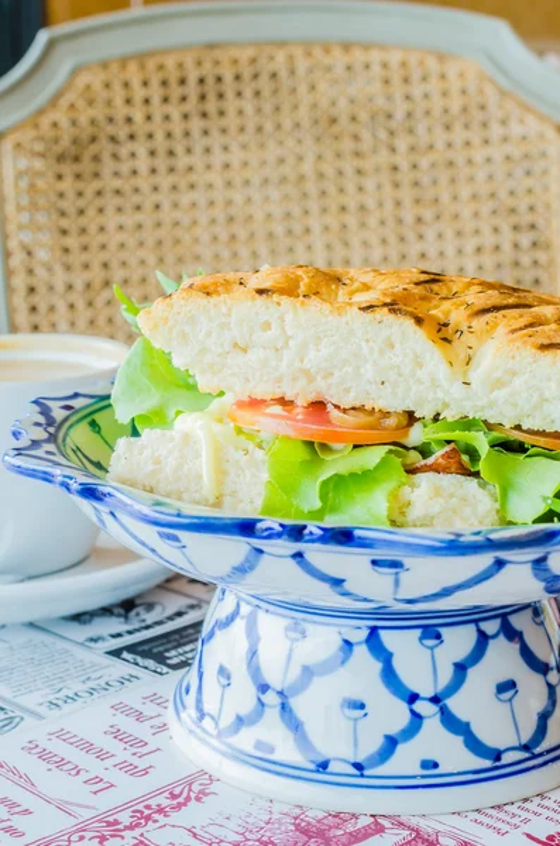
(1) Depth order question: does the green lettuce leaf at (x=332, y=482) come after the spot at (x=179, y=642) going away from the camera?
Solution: No
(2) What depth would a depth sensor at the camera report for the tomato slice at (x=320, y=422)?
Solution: Roughly 22.6 inches
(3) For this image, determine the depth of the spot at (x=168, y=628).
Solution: Roughly 26.4 inches
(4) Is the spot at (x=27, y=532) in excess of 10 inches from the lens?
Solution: Yes
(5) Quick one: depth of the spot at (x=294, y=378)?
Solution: Roughly 22.9 inches
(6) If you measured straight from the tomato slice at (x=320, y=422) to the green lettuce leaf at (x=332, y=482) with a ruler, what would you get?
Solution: Roughly 0.9 inches
